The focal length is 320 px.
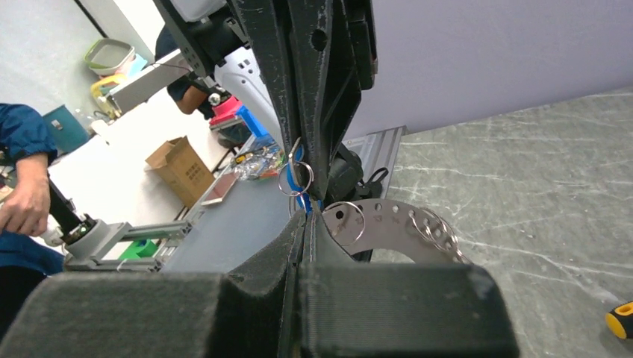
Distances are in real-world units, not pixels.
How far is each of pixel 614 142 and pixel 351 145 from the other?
477 millimetres

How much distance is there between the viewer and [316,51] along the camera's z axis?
0.502 feet

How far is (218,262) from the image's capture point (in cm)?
65.0

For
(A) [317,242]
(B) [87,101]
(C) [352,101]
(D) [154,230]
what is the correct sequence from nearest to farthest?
(A) [317,242] → (C) [352,101] → (D) [154,230] → (B) [87,101]

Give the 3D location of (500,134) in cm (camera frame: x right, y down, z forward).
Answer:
(32.1, -7.7, 58.0)

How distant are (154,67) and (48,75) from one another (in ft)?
7.198

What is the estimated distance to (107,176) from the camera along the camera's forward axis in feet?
7.707

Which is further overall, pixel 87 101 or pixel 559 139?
pixel 87 101

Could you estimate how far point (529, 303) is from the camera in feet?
1.120

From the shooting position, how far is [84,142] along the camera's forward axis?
90.41 inches

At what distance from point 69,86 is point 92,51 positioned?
0.349 meters

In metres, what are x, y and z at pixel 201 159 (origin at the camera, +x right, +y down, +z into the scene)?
(-1.054, -0.159, 2.814)

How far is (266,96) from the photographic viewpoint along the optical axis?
1.494ft

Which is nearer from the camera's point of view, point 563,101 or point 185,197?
point 563,101

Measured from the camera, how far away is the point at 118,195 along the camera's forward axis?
2386mm

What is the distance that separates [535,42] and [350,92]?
20.78 inches

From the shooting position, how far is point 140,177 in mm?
2547
